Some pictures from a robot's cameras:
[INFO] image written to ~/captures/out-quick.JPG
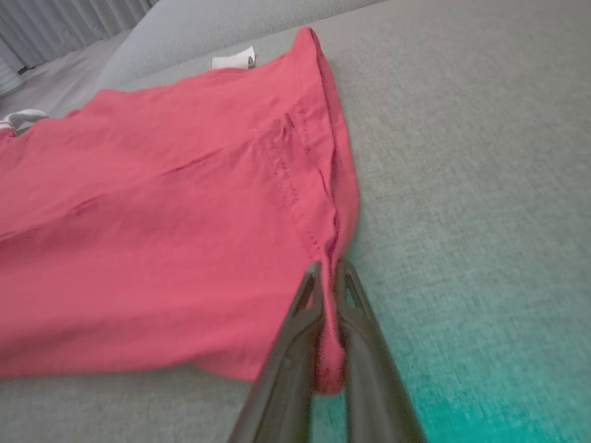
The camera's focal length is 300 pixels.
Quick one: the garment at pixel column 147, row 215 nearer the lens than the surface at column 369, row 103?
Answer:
Yes
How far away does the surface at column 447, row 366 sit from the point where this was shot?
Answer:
7.7 cm
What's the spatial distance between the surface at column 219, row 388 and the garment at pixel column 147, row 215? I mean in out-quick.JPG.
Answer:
8.5 cm
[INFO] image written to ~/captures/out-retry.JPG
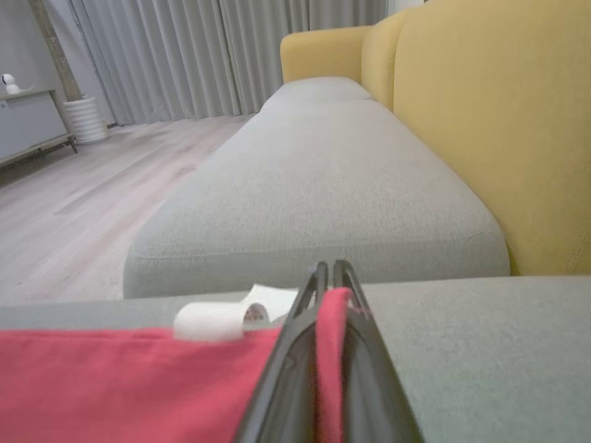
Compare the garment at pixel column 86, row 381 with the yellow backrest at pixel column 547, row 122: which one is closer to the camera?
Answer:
The garment
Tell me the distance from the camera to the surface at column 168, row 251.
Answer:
41.9 cm
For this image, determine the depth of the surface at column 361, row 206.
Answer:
42.0 cm
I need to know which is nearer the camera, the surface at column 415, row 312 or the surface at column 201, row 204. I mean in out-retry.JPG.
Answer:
The surface at column 415, row 312
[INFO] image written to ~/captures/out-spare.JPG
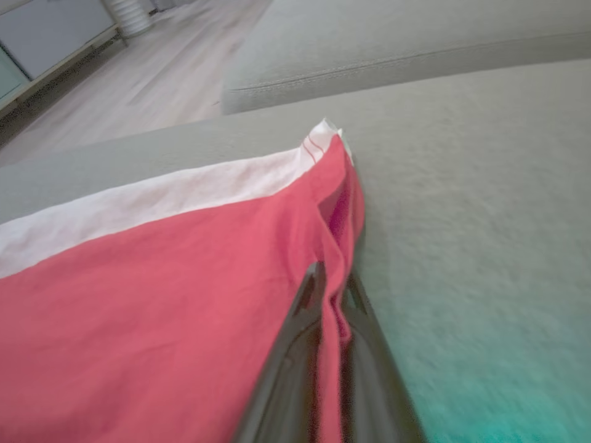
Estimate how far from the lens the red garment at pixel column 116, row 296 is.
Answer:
12.6 cm
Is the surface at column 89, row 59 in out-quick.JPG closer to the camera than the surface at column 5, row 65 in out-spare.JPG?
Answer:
No
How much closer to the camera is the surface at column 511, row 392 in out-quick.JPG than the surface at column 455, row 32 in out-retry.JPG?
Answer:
52.9 cm
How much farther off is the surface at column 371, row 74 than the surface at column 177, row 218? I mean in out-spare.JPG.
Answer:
20.3 cm
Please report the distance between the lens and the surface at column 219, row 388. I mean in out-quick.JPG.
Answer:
9.4 cm
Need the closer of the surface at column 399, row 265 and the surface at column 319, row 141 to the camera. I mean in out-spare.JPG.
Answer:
The surface at column 399, row 265
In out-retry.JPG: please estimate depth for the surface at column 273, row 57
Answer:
315.6 cm
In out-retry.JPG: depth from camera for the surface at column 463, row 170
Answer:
56.1 cm
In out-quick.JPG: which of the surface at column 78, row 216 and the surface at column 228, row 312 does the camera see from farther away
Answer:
The surface at column 78, row 216
